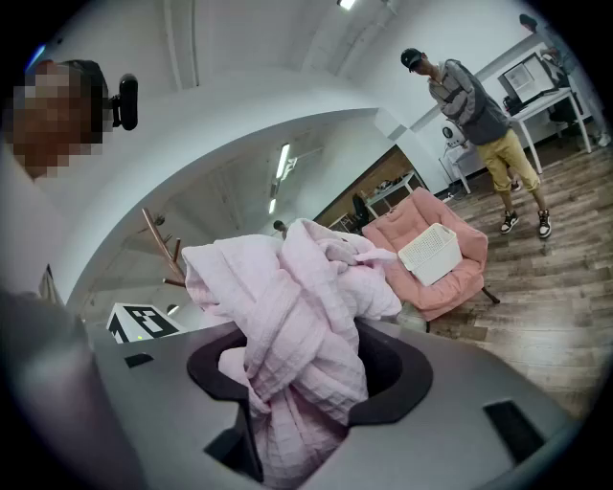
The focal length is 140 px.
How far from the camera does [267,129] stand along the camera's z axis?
3.630 feet

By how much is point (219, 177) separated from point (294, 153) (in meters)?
2.064

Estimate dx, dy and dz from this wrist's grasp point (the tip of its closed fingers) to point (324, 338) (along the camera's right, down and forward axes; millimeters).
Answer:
(16, -4, -38)

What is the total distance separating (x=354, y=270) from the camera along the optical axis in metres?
0.099

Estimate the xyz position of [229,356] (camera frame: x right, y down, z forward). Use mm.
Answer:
(-42, 60, 62)

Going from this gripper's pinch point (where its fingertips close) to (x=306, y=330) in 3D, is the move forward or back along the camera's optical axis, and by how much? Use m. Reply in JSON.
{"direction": "back", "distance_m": 0.038}

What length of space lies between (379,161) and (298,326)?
3907 mm

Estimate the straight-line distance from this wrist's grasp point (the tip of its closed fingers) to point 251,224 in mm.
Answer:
6387

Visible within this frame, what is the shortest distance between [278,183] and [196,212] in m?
2.342

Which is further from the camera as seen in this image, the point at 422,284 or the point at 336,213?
the point at 336,213

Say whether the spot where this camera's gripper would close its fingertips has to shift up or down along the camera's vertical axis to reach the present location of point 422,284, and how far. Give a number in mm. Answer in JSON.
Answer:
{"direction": "down", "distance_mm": 184}

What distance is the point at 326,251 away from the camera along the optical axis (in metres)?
0.097

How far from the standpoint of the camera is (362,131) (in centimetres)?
266.6

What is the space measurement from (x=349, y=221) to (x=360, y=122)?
2708 mm

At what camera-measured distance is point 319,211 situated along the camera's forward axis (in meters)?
5.440

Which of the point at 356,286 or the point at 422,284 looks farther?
the point at 422,284

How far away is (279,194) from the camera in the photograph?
5315 millimetres

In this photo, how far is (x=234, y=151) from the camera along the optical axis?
1.075 meters

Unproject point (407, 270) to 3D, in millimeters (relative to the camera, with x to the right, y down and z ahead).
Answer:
(626, 152, 783)

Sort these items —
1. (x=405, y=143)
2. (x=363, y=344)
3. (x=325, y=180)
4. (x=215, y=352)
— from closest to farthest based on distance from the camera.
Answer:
(x=215, y=352)
(x=363, y=344)
(x=405, y=143)
(x=325, y=180)

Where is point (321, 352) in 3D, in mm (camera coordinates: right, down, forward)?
(8, 56, 65)

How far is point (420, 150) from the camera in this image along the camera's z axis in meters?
2.052

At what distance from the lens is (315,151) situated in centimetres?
364.3

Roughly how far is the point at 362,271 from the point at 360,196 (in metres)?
3.900

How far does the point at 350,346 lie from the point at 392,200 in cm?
409.2

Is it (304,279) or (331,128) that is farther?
(331,128)

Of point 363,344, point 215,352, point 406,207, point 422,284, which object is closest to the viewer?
point 215,352
